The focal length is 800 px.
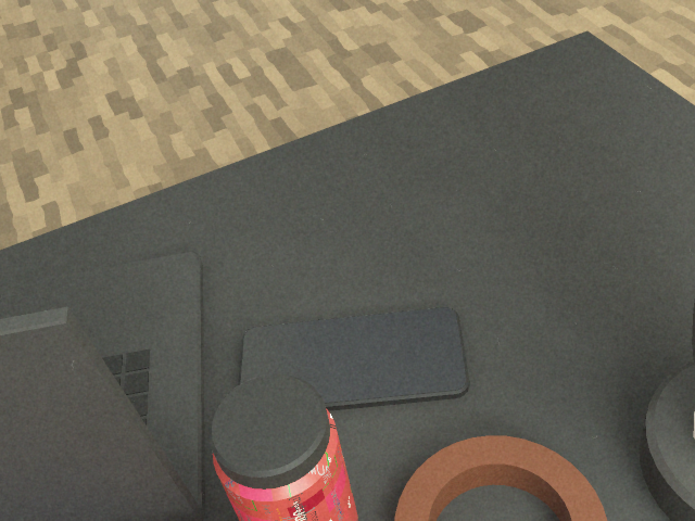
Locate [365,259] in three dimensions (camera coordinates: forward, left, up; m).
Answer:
(0.606, -0.014, 0.000)

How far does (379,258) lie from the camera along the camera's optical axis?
23.80 inches

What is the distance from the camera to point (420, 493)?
0.442 m

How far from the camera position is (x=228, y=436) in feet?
1.236

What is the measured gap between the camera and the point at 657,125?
0.673 meters

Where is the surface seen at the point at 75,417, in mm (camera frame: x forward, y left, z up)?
(356, 120, -69)

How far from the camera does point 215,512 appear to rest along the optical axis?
476 mm

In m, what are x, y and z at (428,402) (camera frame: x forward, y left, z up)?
(0.511, -0.052, -0.090)

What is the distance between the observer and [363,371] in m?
0.523

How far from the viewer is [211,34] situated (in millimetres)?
2184

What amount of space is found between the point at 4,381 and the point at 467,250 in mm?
359

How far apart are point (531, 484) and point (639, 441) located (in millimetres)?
75

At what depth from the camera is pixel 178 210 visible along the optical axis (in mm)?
673

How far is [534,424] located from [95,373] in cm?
27.4

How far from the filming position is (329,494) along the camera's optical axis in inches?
15.49
